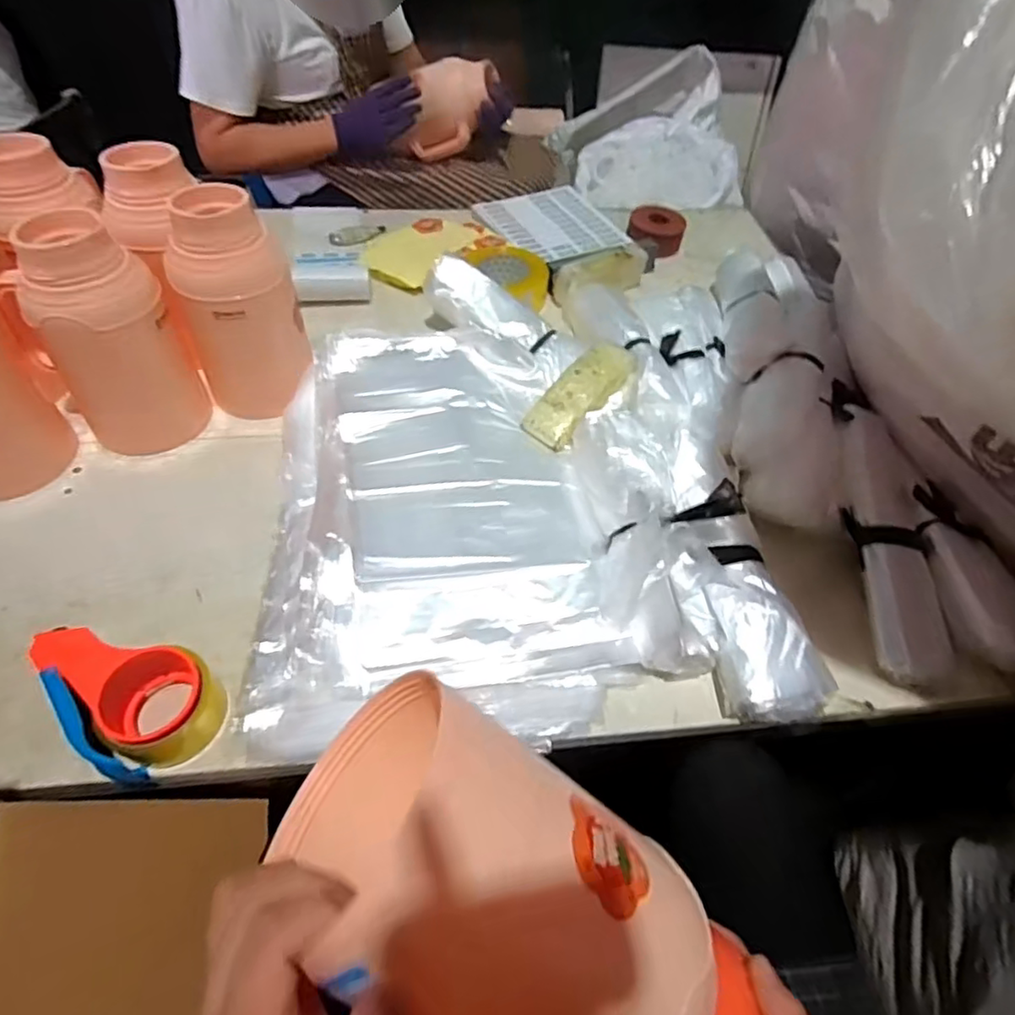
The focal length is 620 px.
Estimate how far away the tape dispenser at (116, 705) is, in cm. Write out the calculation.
Edges: (48, 700), (228, 700)
Physical span ≈ 15.5 cm
Span in pixels = 228 − 48 = 180 px
Depth = focal length × physical span / span in pixels = 620 × 15.5 / 180 = 53.4 cm
